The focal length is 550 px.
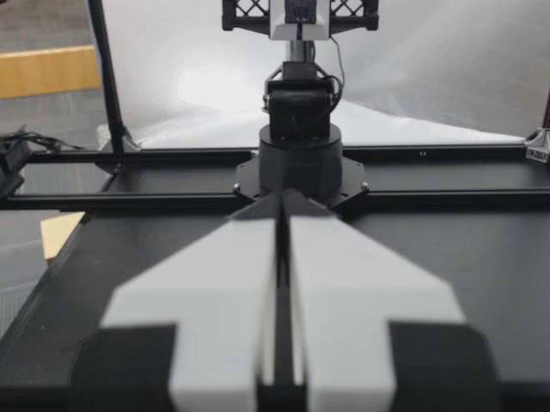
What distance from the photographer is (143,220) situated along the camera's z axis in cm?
71.4

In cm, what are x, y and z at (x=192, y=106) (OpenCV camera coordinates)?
(-15.3, -20.6, 104.0)

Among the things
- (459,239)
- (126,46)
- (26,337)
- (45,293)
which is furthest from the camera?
(126,46)

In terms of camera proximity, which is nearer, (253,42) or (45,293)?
(45,293)

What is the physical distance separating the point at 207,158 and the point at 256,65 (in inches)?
9.83

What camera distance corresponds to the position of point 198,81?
40.16 inches

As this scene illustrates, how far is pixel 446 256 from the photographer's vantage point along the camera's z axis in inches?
24.22

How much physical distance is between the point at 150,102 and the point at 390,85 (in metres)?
0.466

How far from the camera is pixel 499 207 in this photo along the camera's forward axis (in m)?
0.716

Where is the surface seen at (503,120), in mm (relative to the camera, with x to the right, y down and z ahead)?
(448, -182, 1061)

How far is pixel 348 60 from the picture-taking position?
107.1cm

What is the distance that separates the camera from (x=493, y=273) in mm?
583

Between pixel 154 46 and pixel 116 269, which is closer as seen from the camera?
pixel 116 269

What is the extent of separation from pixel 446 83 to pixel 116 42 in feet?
2.033

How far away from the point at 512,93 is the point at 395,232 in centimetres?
54.0

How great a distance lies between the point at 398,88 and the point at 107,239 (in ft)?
2.199

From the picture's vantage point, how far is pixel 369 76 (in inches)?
42.56

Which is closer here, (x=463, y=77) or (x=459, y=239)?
(x=459, y=239)

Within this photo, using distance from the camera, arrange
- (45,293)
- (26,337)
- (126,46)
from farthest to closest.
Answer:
1. (126,46)
2. (45,293)
3. (26,337)

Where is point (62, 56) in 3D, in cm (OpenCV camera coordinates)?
(-101.6, -76.6, 264.4)

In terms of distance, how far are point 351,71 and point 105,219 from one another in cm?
59.6

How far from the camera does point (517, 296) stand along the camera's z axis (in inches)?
21.52

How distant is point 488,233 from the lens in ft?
2.151
